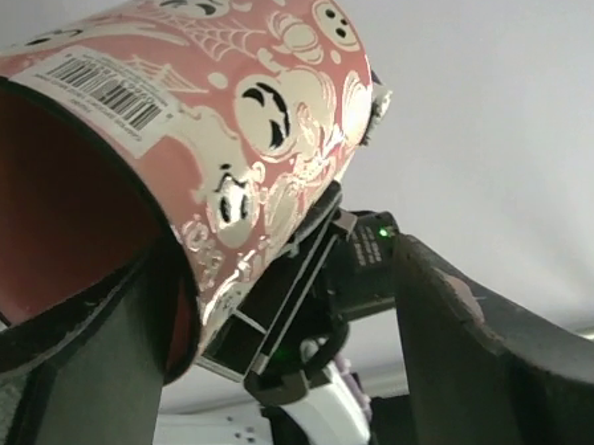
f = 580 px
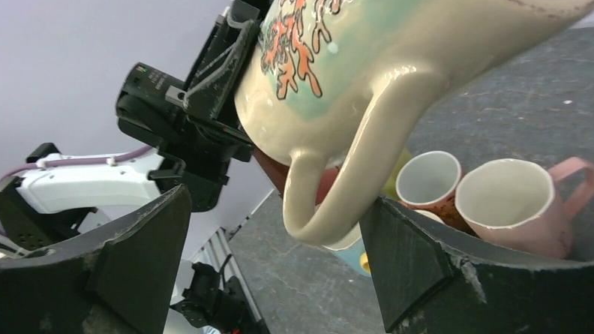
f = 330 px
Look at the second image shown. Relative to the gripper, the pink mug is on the right.
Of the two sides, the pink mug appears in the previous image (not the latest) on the left.
